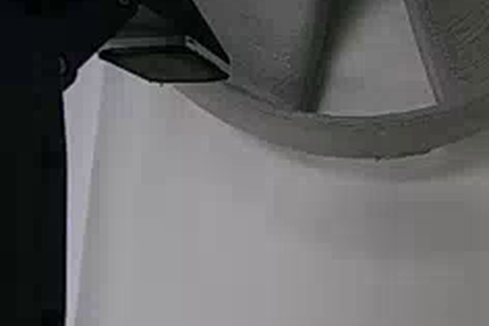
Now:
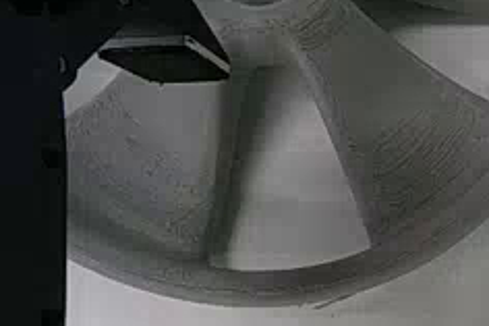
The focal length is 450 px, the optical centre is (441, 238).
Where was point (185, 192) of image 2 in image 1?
[286, 61]
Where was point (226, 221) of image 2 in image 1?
[316, 94]
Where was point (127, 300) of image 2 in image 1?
[228, 160]
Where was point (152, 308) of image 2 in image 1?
[248, 168]
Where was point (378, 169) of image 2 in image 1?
[450, 46]
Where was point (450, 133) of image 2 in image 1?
out of view
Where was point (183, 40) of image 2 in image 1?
on the gripper
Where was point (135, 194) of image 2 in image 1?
[247, 58]
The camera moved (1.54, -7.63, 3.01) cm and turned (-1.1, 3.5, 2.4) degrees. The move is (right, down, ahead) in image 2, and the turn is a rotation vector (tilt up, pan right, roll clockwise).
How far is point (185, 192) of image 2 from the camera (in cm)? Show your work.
Same point in image 1: (286, 61)
Lens distortion: small
Corrected for the turn = (286, 61) rotated by (1.1, -3.5, -2.4) degrees = (245, 54)
Disparity in y = 54 − 192 = -138 px
Pixels from centre = 54 − 238 = -184 px
Depth = (focal length × move down − pixels from centre × move ahead) / disparity = (450 × (-7.63) − (-184) × 3.01) / (-138) = (-3433.5 − (-553.84)) / (-138) = -2879.66 / (-138) = 20.9 cm
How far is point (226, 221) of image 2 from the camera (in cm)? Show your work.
Same point in image 1: (316, 94)
Lens distortion: small
Corrected for the turn = (316, 94) rotated by (1.1, -3.5, -2.4) degrees = (279, 88)
Disparity in y = 88 − 221 = -133 px
Pixels from centre = 88 − 238 = -150 px
Depth = (focal length × move down − pixels from centre × move ahead) / disparity = (450 × (-7.63) − (-150) × 3.01) / (-133) = (-3433.5 − (-451.5)) / (-133) = -2982 / (-133) = 22.4 cm
